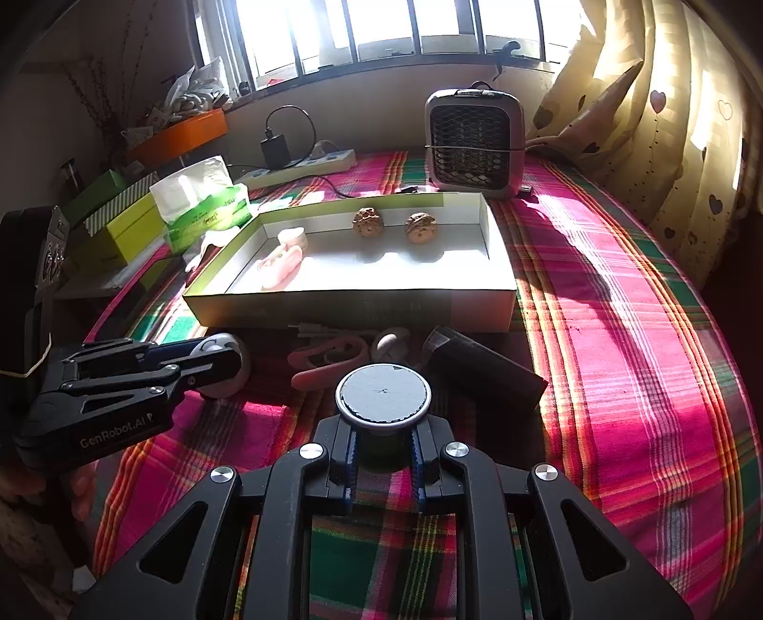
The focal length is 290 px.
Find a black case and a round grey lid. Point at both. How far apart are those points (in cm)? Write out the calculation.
Black case: at (482, 370), depth ≈ 13.3 cm
Round grey lid: at (383, 394), depth ≈ 10.1 cm
Difference across the image ≈ 4.8 cm
Depth difference = 13.3 − 10.1 = 3.2 cm
Distance = √(difference across the image² + depth difference²) = √(4.8² + 3.2²) = 5.8 cm
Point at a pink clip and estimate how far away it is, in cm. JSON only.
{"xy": [329, 365], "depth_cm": 15.8}
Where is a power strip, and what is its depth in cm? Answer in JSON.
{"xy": [301, 167], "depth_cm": 47.9}
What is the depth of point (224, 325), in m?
0.21
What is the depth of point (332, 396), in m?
0.16
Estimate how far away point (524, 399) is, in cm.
11.8
